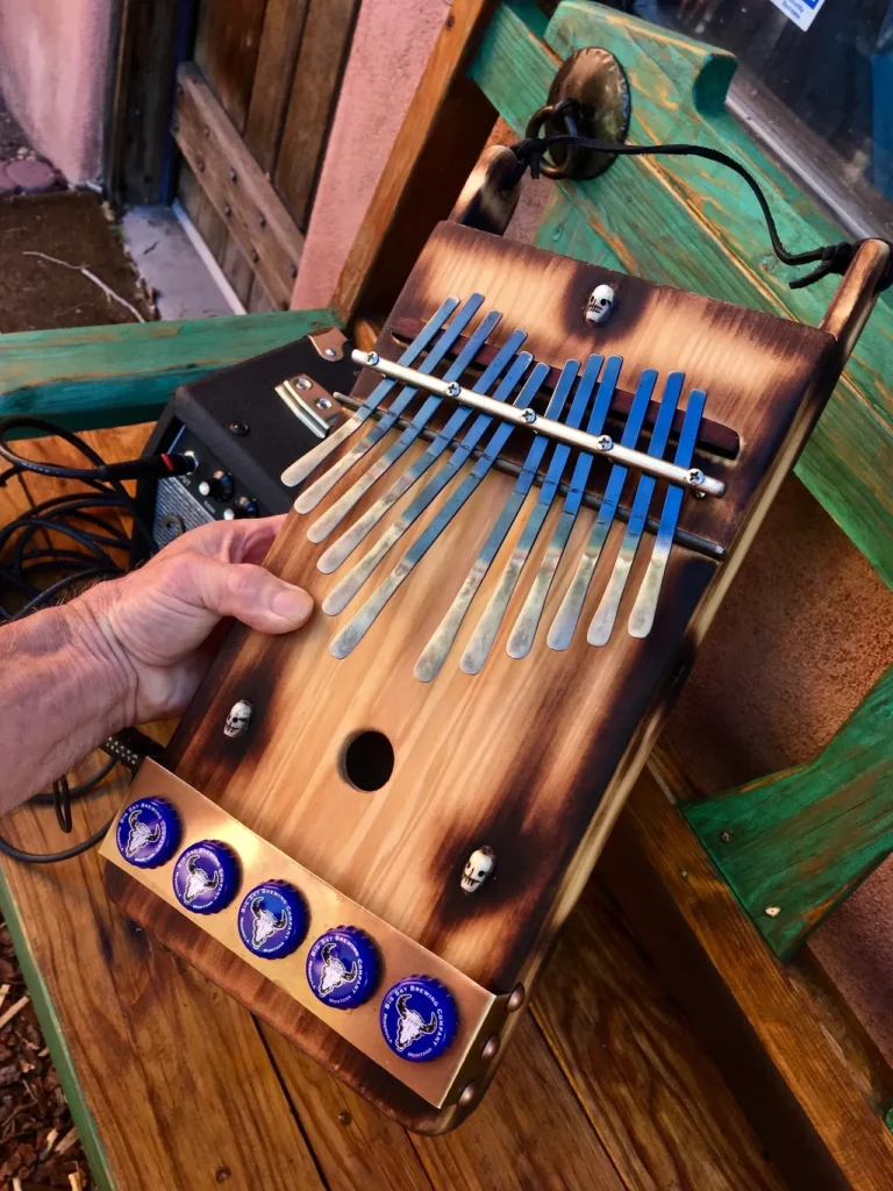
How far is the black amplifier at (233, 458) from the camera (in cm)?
90.1
